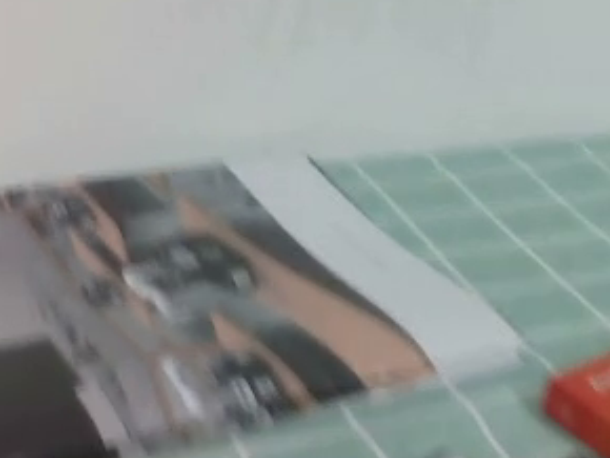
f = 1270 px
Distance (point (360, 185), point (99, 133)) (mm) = 142
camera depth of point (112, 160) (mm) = 675
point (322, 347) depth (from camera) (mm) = 529
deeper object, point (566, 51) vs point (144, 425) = point (566, 51)
